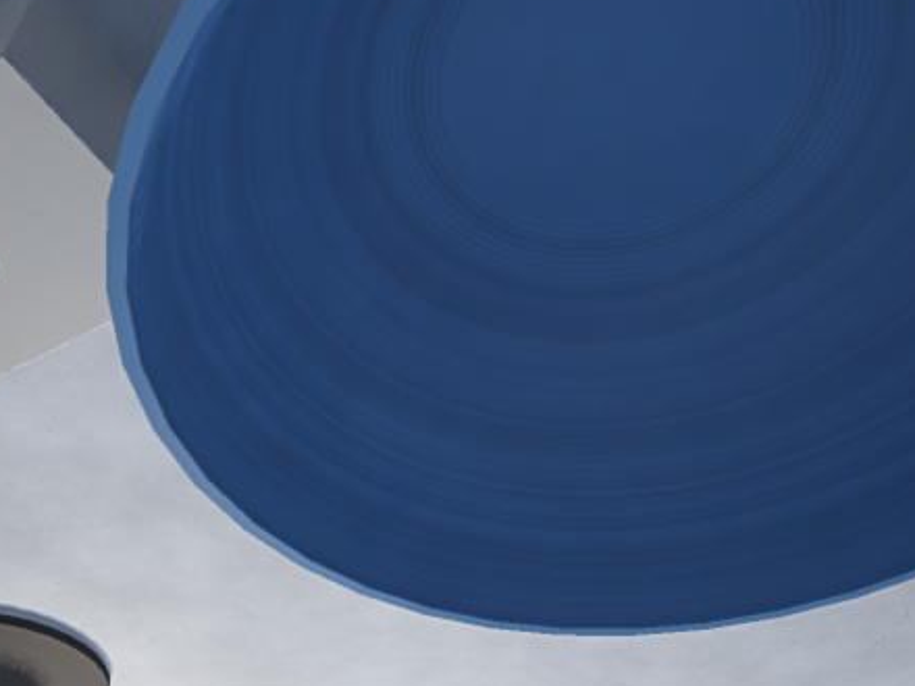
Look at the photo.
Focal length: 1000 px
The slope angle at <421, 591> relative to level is 84°.
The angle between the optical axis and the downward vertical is 44°.
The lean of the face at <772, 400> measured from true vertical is 27°.
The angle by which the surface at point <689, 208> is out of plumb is 73°.
